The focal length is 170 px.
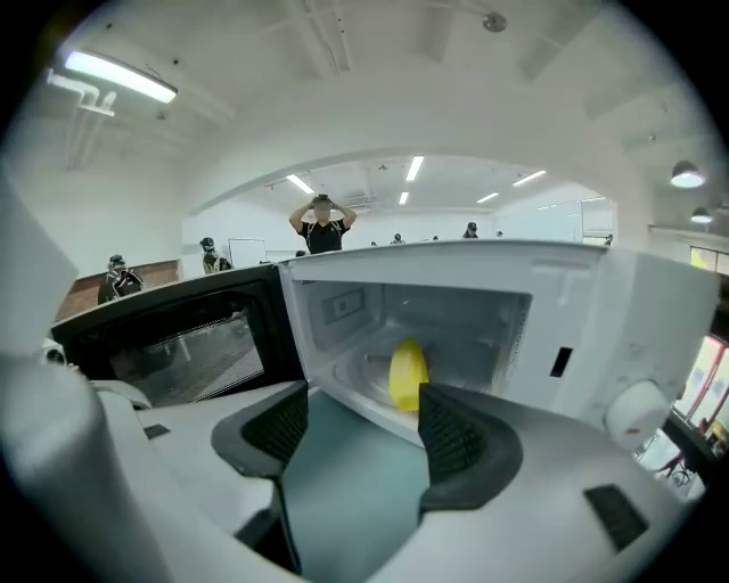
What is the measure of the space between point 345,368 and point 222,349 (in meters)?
0.195

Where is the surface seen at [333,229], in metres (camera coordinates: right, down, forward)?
(-0.311, -0.667, 1.617)

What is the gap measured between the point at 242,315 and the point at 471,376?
0.339 metres

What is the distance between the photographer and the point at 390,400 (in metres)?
0.209

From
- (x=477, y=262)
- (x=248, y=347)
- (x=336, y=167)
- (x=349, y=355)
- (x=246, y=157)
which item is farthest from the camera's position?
(x=336, y=167)

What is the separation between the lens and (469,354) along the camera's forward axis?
10.29 inches

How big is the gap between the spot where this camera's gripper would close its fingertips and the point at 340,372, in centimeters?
18.9

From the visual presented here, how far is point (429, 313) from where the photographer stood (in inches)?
14.31

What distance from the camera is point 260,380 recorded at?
23.2cm

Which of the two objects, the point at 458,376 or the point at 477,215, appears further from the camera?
the point at 477,215

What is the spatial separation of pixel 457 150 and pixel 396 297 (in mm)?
2057

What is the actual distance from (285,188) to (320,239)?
3.343m

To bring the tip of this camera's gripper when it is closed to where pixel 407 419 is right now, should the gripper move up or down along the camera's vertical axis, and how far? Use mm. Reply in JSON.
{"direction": "down", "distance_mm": 91}

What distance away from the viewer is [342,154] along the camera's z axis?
4.831 feet

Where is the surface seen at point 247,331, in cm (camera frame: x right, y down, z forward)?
(-16.8, 5.0, 21.7)

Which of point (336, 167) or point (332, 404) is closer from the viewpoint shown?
point (332, 404)

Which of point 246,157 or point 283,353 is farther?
point 246,157

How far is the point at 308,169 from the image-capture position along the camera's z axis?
5.418 feet

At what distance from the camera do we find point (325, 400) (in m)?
0.265

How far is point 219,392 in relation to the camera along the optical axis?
186 millimetres

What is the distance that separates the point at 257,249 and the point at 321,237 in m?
2.974

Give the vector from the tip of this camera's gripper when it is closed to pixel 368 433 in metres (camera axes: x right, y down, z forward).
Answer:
(0.012, 0.133, 0.092)

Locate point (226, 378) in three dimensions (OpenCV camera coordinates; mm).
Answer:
(-202, 119, 196)

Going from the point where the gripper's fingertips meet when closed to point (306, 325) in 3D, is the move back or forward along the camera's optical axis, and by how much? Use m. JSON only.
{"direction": "forward", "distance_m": 0.163}

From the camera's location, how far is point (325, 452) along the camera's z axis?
171mm

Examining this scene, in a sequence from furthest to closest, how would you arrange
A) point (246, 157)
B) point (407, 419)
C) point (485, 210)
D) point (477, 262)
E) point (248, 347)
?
point (485, 210) → point (246, 157) → point (248, 347) → point (407, 419) → point (477, 262)

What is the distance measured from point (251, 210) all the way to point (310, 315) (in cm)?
439.3
